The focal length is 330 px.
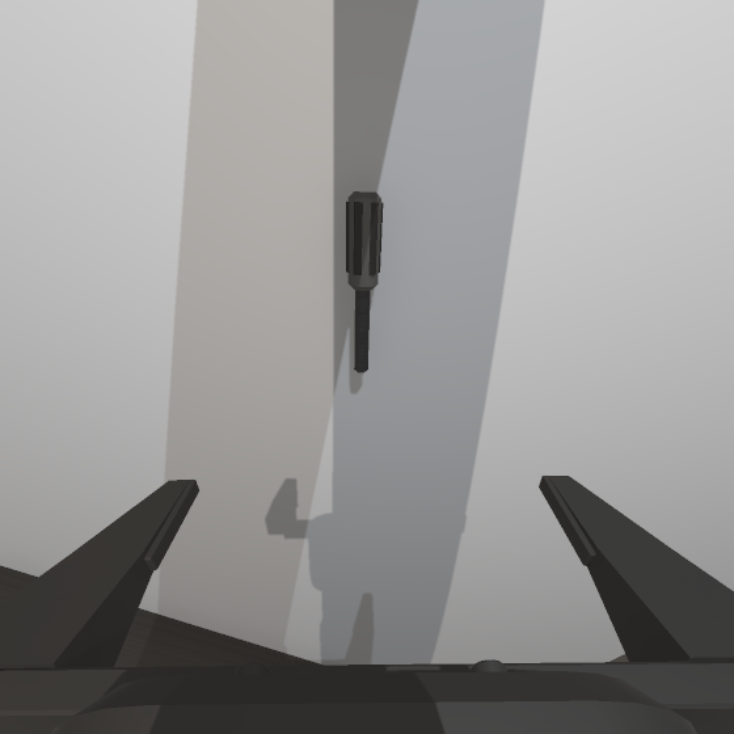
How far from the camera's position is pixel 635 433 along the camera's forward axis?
0.274 m

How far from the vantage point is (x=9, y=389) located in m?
0.252

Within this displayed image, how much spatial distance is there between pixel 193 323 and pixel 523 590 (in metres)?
0.434

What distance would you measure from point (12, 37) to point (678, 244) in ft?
1.239

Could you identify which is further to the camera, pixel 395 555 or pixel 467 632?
pixel 467 632

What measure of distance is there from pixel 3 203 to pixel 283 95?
0.580 ft

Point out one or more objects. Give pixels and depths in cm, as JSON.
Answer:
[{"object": "screwdriver", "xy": [363, 264], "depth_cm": 19.2}]

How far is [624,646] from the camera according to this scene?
72mm

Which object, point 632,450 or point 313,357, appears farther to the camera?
point 632,450

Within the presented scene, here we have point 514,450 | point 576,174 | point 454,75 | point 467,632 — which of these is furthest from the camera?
point 467,632

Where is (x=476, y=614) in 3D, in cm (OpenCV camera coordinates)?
(13.0, 29.4, 39.6)

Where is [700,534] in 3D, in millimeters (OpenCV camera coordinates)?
(333, 167, 332)

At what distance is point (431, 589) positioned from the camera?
373mm

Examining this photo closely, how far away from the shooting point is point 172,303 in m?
0.222

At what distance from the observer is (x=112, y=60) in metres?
0.166

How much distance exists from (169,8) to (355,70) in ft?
0.296

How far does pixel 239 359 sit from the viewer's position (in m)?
0.241

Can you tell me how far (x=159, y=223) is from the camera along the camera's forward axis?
0.200 meters
